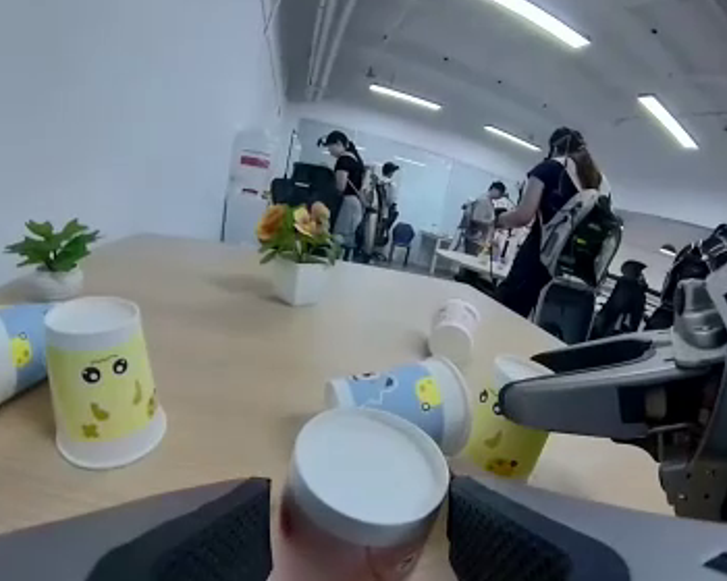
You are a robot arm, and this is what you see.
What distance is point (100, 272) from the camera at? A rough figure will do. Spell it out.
Four hundred twenty-five millimetres
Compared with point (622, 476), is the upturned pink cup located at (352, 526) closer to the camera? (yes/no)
Yes
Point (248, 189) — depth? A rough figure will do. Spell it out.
Two thousand seventy-nine millimetres
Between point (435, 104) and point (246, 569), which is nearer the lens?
Point (246, 569)
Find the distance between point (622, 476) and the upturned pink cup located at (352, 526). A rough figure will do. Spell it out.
Three hundred seven millimetres
